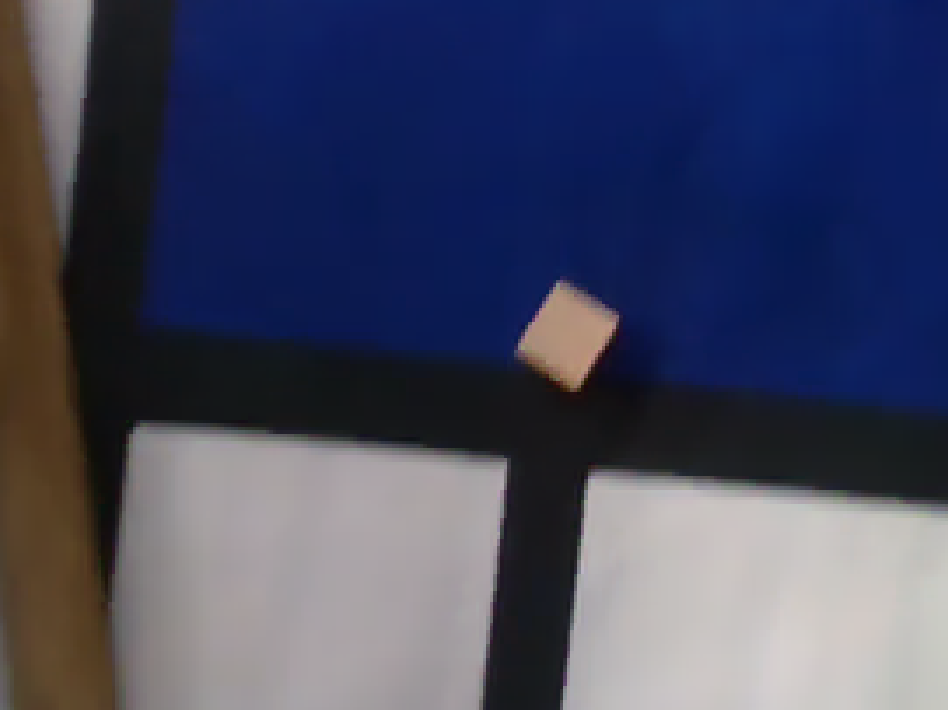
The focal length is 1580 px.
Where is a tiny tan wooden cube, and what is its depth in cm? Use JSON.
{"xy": [575, 327], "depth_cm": 39.5}
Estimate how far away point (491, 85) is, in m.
0.415
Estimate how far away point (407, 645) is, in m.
0.410
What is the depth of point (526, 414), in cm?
41.2
